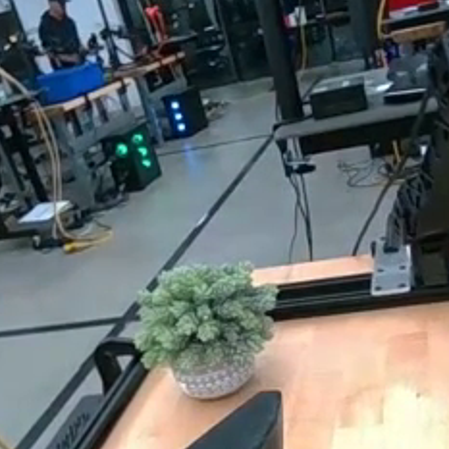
Operator: Hey, how wide's the green spiky plant? Measure in cm.
Robot: 13.1 cm
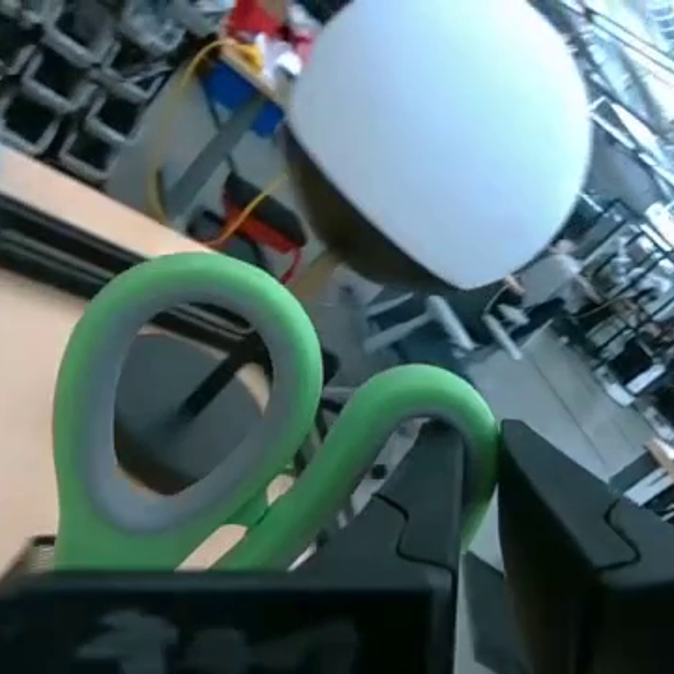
Operator: Hey, how wide's the scissors? Measure in cm.
Robot: 4.0 cm
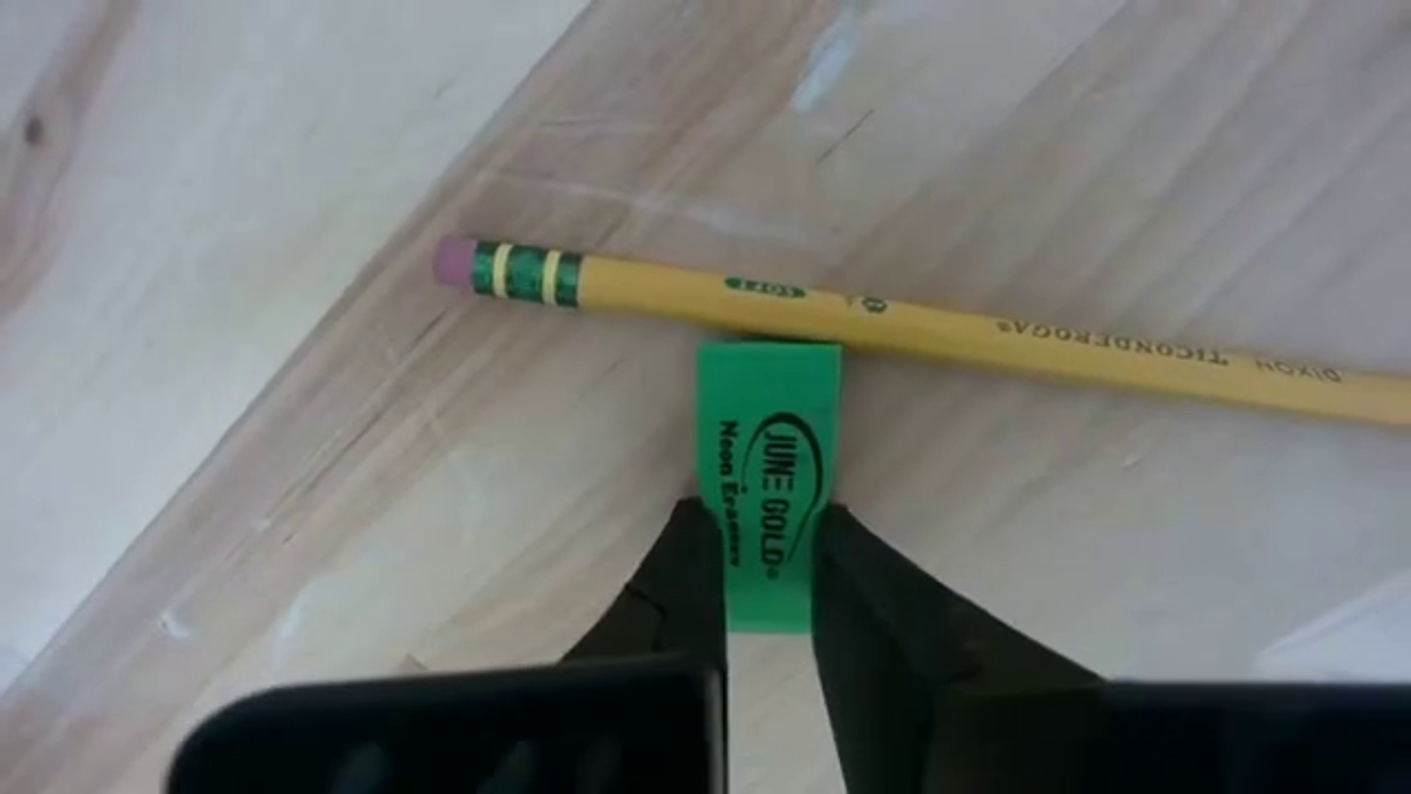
Operator: Hey, how wide's the small green eraser? Measure in cm.
Robot: 1.7 cm
